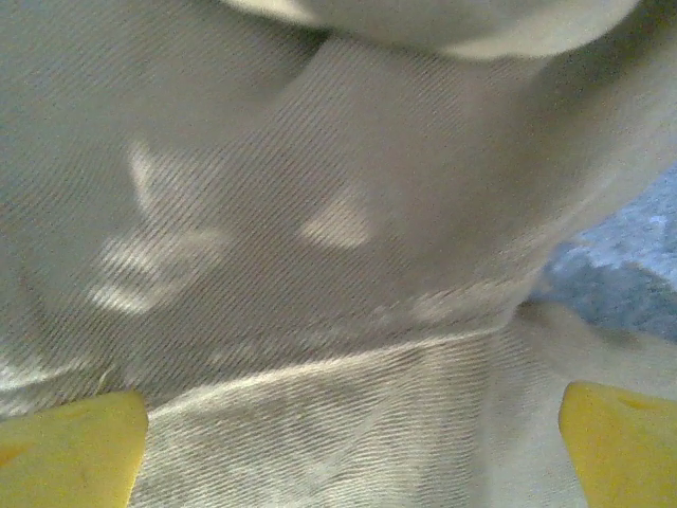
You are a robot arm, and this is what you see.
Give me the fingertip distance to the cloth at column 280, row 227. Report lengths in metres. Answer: 0.049 metres.
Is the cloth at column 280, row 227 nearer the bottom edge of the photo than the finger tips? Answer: No.
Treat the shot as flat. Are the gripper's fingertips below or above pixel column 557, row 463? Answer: Above.
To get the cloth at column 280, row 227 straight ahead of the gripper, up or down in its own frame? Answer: Up.
